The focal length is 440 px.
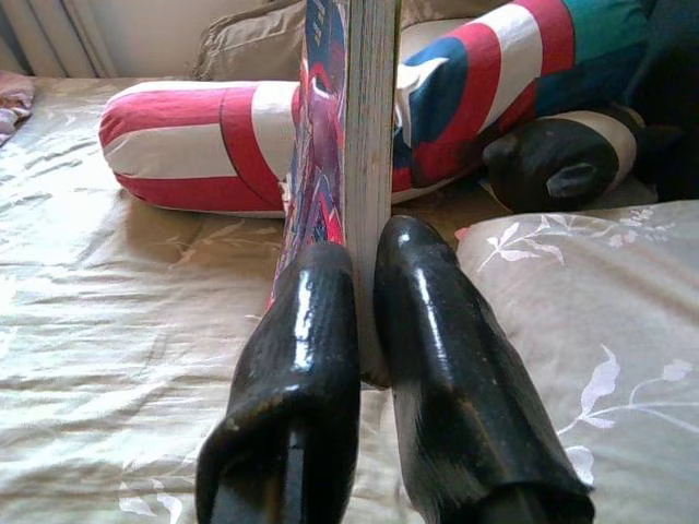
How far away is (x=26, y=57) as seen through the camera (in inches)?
51.39

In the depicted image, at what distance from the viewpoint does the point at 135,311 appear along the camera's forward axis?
58.1cm

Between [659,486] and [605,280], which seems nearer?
[659,486]

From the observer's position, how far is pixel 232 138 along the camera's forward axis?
62.1 cm

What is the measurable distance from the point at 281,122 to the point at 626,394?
1.683 feet

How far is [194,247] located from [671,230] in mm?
645

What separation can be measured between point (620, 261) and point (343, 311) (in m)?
0.495

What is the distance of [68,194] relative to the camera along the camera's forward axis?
2.656 ft

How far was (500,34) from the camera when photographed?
2.031 ft

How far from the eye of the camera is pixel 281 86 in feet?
2.132

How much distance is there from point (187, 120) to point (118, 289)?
0.263 meters

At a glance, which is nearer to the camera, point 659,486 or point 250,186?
point 659,486

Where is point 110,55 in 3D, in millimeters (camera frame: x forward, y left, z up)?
(1310, 707, 616)

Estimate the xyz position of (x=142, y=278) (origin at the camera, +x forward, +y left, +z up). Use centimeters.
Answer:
(63.2, 29.4, -2.9)

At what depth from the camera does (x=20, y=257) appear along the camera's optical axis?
0.672 m

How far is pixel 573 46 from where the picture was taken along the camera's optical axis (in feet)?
2.014

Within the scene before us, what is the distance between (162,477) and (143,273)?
32.3cm

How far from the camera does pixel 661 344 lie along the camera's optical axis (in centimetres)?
37.9

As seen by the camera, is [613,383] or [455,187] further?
[455,187]

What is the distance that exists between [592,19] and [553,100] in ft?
0.401

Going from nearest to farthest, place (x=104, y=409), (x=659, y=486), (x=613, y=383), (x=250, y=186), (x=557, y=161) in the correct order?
(x=659, y=486) < (x=613, y=383) < (x=104, y=409) < (x=557, y=161) < (x=250, y=186)

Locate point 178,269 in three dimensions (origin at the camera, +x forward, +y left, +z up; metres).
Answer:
(0.648, 0.248, -0.016)

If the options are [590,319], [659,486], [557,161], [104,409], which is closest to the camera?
[659,486]
